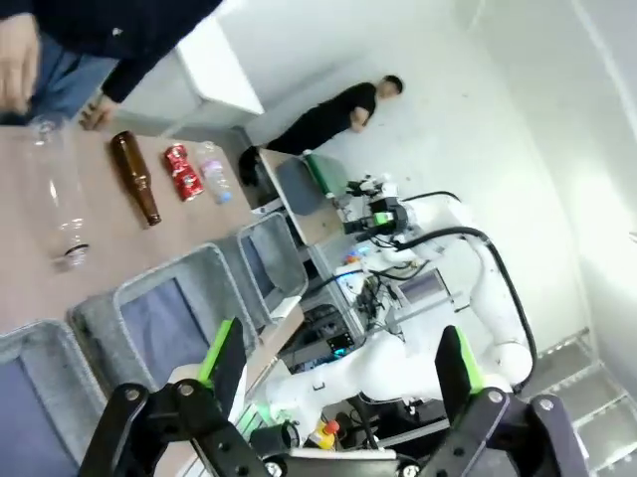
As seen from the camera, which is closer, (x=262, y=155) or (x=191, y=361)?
(x=191, y=361)

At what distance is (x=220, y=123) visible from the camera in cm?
299.5

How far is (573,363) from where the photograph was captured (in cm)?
277.4

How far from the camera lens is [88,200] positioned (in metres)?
0.524

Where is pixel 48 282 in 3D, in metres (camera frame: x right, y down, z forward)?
(-0.374, 0.054, 0.399)

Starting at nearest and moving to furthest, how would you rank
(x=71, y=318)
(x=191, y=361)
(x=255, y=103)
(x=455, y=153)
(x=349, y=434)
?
1. (x=71, y=318)
2. (x=191, y=361)
3. (x=255, y=103)
4. (x=349, y=434)
5. (x=455, y=153)

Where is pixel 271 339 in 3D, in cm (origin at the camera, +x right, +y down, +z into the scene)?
(-11.7, 23.8, 87.3)

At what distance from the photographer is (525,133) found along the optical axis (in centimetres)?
283.8

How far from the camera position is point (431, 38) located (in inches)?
113.27

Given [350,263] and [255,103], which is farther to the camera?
[350,263]

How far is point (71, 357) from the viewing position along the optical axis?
1.022 feet

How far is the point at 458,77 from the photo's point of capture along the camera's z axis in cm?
290.0

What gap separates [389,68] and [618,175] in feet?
7.139

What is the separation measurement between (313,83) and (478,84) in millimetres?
1560

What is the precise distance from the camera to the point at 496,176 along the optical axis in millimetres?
2988

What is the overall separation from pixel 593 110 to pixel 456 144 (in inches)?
54.14

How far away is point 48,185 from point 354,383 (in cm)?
80.2

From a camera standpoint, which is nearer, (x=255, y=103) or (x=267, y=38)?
(x=255, y=103)

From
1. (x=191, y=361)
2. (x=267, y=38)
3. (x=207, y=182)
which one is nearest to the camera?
(x=191, y=361)

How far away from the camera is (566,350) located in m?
2.990

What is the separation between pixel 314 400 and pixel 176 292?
0.497 meters

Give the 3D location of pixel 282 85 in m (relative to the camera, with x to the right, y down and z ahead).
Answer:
(-0.314, -1.374, 2.927)

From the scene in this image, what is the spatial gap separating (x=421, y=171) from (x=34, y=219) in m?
3.126
